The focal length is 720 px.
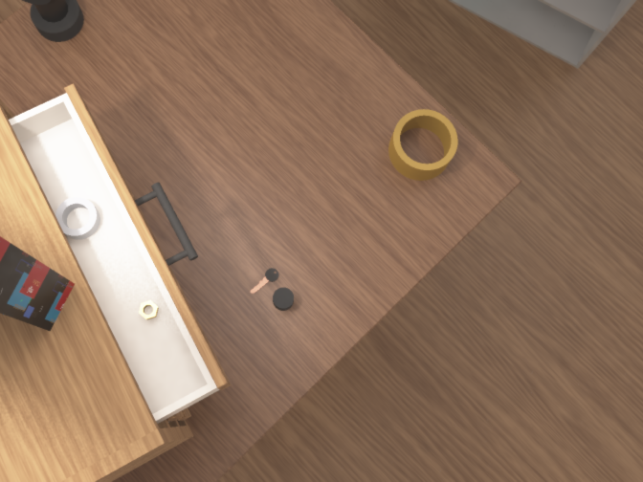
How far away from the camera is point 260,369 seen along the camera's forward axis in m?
1.02

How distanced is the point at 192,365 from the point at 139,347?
0.217 ft

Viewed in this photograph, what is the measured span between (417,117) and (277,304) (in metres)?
0.35

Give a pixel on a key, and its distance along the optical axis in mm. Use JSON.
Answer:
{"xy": [266, 279], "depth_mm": 1045}

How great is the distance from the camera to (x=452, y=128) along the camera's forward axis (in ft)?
3.50

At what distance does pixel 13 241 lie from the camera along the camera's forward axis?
0.78 meters

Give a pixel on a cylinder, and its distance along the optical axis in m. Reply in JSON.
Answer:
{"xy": [283, 298], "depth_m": 1.017}

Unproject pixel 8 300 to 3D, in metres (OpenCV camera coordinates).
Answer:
(-0.275, 0.053, 0.630)

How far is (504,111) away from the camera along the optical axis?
2.11m

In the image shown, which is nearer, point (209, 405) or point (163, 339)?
point (163, 339)

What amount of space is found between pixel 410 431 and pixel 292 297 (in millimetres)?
1000

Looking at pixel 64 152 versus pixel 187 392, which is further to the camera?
pixel 64 152

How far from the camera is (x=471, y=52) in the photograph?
84.76 inches

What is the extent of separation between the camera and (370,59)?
1.14m

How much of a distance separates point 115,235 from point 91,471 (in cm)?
27.7

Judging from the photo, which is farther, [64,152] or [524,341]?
[524,341]

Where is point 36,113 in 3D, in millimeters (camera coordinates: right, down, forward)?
(-336, -151, 848)

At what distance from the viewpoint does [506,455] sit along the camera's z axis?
1884mm

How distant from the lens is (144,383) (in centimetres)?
82.9
